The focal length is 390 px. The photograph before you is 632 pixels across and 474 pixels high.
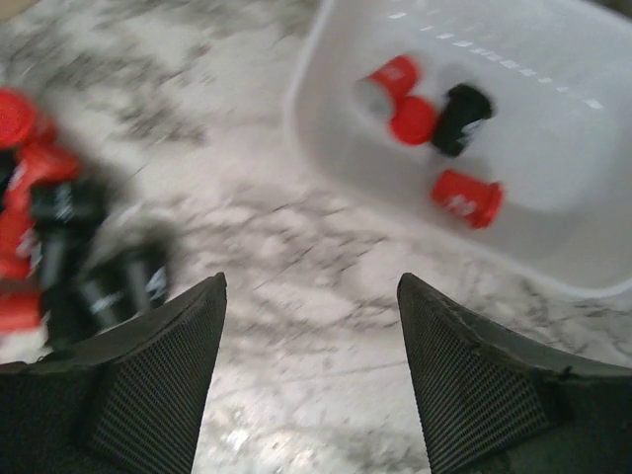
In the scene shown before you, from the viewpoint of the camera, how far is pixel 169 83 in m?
0.284

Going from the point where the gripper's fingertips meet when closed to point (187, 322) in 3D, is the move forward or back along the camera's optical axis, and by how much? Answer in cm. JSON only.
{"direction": "back", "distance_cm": 4.5}

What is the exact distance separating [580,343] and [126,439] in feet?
1.082

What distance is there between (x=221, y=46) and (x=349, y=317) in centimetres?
22.2

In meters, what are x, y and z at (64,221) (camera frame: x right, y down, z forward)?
(-0.165, -0.011, 0.250)

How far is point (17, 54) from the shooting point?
0.280 m

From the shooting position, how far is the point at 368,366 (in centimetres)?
29.1

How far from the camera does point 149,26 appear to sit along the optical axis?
283 mm

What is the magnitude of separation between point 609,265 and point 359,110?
0.196m

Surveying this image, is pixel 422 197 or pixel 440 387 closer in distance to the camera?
pixel 440 387

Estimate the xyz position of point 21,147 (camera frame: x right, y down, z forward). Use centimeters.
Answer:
(-19.5, -6.0, 25.2)

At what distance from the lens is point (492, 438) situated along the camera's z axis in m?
0.070

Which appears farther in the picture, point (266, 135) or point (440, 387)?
point (266, 135)

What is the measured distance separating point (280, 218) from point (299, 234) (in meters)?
0.018

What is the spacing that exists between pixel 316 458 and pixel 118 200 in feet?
0.793

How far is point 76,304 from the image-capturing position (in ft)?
0.855

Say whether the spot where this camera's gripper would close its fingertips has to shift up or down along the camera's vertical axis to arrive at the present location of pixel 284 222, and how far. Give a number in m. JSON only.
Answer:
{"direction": "up", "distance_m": 0.030}

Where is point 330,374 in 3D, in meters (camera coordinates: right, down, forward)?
(0.009, 0.101, 0.290)

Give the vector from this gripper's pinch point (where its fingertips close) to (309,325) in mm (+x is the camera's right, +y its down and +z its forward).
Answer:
(-1, 46, 140)

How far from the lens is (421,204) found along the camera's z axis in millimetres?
289

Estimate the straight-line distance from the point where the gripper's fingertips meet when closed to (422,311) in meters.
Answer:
0.051

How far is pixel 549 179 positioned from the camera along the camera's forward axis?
11.45 inches

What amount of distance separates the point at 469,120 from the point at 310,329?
184 mm

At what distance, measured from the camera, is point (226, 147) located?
0.286 m
